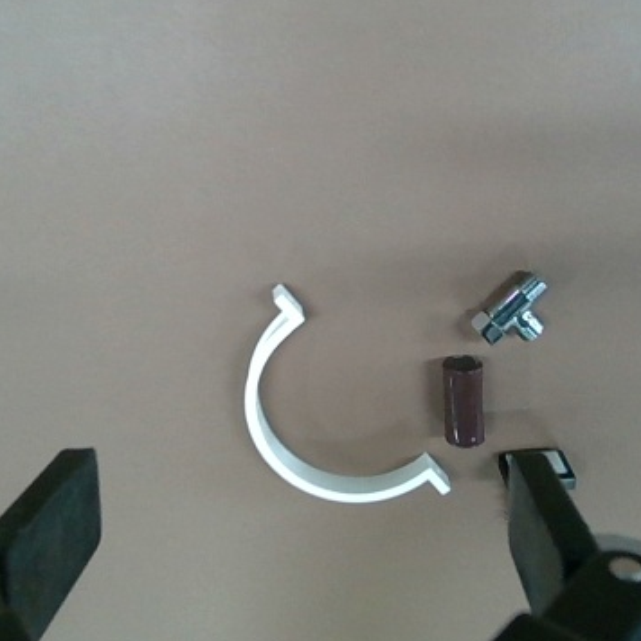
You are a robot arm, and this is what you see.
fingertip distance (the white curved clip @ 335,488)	382 millimetres
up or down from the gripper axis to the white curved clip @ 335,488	down
